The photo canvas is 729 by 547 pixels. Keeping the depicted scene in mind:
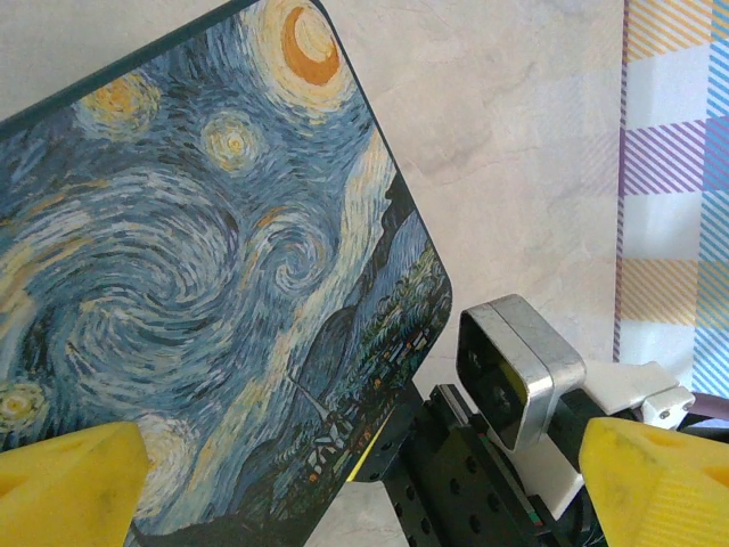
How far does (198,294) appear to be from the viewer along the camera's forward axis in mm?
104

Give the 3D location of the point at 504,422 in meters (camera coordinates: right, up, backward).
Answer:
(0.050, -0.051, -0.153)

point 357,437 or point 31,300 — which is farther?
point 357,437

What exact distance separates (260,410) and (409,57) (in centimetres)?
22.6

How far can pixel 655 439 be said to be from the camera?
79 millimetres

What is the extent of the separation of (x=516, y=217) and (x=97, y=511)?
35.3 centimetres

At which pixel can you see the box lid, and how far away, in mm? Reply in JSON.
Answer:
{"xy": [205, 262], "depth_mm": 104}

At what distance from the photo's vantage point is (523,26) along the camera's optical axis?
357 millimetres

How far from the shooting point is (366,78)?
0.788ft

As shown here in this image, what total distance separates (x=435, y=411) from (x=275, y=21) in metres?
0.17

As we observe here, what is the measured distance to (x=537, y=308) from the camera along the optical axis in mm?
410

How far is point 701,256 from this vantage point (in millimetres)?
566

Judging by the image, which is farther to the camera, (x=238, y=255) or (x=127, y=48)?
(x=127, y=48)

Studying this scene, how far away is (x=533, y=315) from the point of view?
154 mm

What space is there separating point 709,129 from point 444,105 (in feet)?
1.50

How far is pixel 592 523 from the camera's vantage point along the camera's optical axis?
0.20 m

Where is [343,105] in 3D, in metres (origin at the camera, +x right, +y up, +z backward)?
(-0.004, 0.050, -0.130)

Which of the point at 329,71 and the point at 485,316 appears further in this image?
the point at 485,316
